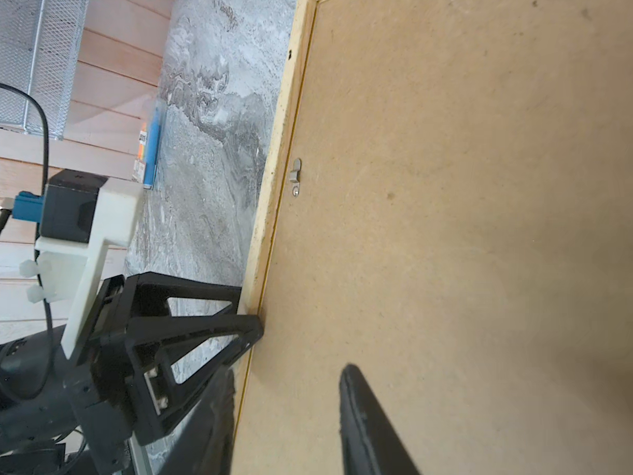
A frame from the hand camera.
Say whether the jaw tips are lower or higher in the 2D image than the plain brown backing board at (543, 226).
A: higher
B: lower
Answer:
B: lower
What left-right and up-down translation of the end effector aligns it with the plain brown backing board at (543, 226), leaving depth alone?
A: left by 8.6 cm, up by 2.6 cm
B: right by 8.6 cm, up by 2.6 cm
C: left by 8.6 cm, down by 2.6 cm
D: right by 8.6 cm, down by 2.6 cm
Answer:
B: right by 8.6 cm, up by 2.6 cm
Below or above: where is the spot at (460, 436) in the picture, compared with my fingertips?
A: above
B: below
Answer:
B: below
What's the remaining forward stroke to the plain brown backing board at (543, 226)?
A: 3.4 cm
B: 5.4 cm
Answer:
A: 3.4 cm
